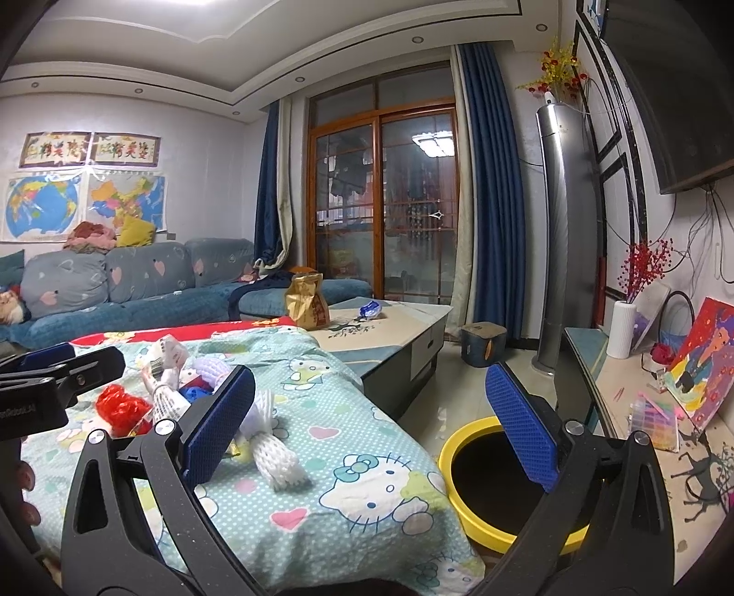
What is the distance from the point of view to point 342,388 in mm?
419

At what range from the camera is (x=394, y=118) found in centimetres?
244.3

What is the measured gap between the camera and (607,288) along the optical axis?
1342 millimetres

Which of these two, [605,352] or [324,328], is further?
[324,328]

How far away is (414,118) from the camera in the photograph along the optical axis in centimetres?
237.3

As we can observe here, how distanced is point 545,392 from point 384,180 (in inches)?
91.32

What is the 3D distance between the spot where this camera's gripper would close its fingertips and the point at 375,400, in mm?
866

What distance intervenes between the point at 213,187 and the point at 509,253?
336.1 centimetres

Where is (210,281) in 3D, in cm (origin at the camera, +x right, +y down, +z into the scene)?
(-167.7, -11.6, 270.7)

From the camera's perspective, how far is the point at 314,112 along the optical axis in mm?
2898

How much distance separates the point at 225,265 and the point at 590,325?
3451 mm

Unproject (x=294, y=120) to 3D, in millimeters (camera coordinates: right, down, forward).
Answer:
(-855, -2036, 2841)

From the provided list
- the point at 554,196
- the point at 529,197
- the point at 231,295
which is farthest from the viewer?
the point at 231,295

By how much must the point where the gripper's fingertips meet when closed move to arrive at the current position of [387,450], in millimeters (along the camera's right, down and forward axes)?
(21, 137, 145)

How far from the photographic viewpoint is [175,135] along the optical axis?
2.401m

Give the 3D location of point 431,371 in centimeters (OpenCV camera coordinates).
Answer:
(39.8, 48.9, 166.3)

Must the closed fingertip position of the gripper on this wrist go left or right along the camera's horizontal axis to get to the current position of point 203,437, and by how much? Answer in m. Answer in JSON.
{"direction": "left", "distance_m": 0.049}

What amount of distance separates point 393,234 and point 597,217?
185.3 centimetres

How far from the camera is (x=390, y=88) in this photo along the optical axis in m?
2.414

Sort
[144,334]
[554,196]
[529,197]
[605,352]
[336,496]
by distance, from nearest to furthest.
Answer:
[336,496]
[144,334]
[605,352]
[554,196]
[529,197]

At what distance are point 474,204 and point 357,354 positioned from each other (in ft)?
5.122

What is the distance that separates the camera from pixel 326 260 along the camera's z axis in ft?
10.307

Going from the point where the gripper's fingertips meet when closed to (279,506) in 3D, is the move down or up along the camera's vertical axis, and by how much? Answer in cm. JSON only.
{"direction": "down", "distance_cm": 15.0}

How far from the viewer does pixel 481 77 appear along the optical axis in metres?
1.687

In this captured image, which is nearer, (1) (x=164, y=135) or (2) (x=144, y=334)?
(2) (x=144, y=334)

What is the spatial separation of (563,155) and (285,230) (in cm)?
260.4

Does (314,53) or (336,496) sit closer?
(336,496)
